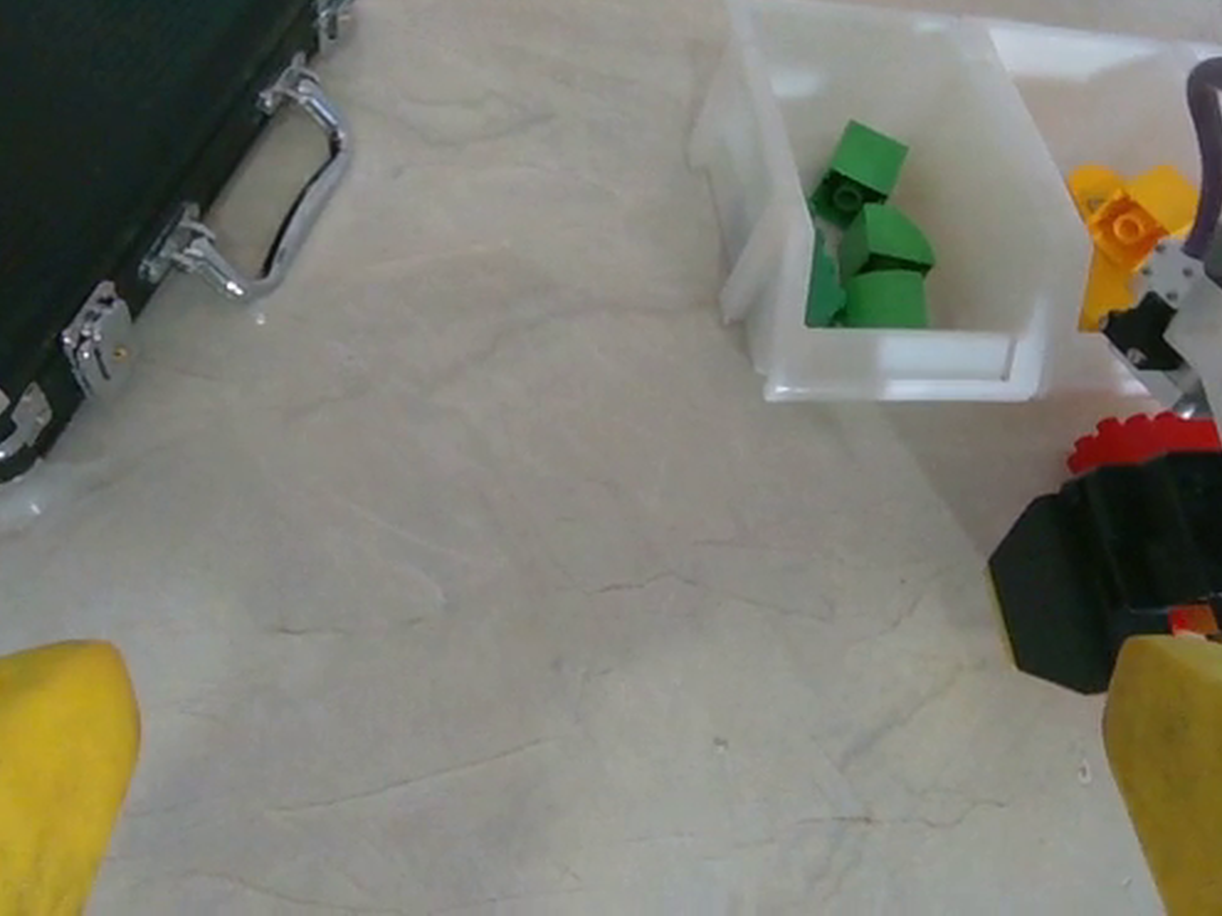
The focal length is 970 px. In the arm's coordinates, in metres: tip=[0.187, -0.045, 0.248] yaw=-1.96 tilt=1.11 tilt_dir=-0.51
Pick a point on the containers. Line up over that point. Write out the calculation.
Containers: at (885, 364)
Where the gripper would land: below the picture
Error right in the picture ≈ 0.156 m
Error up in the picture ≈ 0.188 m
Picture right, in the arm's axes = (cos(yaw), sin(yaw)) = (cos(-1.96), sin(-1.96)) = (-0.379, -0.925)
Picture up, in the arm's axes = (-sin(yaw), cos(yaw)) = (0.925, -0.379)
Move = error right × picture right + error up × picture up = 0.156 × (-0.379, -0.925) + 0.188 × (0.925, -0.379) = (0.115, -0.216) m
Goal = tip + move = (0.187, -0.045) + (0.115, -0.216) = (0.302, -0.261) m
Distance to move = √(0.115² + (-0.216)²) = 0.245 m
Lined up before the move (within 0.02 m)? 0.245 ≥ 0.02, so no
